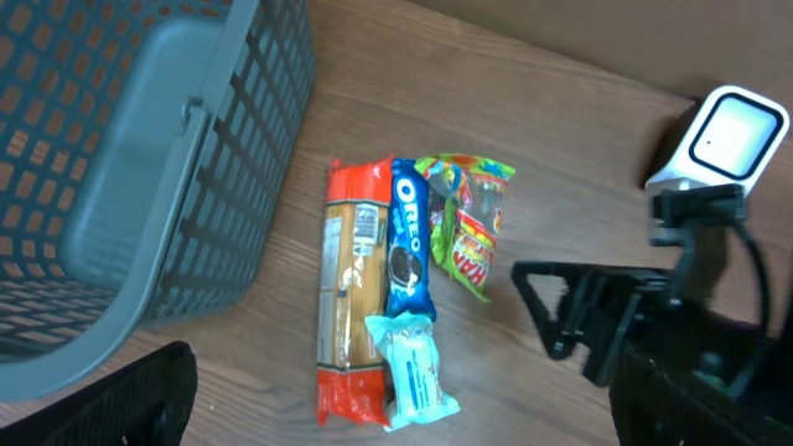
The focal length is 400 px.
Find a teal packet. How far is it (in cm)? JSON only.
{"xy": [423, 404], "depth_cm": 41.5}
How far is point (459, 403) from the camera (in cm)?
45.3
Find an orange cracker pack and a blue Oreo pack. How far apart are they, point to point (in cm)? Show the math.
Orange cracker pack: at (351, 379), depth: about 40.9 cm
Blue Oreo pack: at (409, 212), depth: about 46.7 cm
Gap in the image plane: about 18.2 cm
Depth gap = 46.7 - 40.9 = 5.8 cm
Total distance = sqrt(gap in the image plane^2 + depth gap^2) = sqrt(18.2^2 + 5.8^2) = 19.1 cm
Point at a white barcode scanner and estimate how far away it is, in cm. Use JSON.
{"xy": [731, 130], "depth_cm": 44.3}
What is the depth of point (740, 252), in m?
0.49
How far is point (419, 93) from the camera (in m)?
0.54
